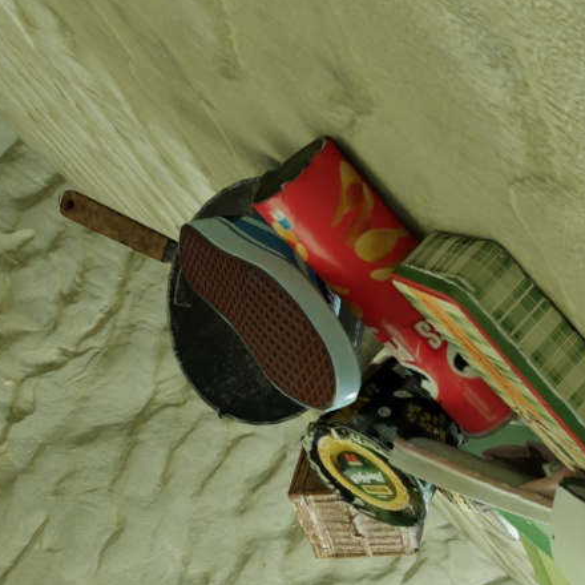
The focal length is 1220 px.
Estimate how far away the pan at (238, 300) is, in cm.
103.7
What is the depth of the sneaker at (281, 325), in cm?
88.5
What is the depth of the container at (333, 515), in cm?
127.0
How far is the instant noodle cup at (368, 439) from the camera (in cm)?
112.6
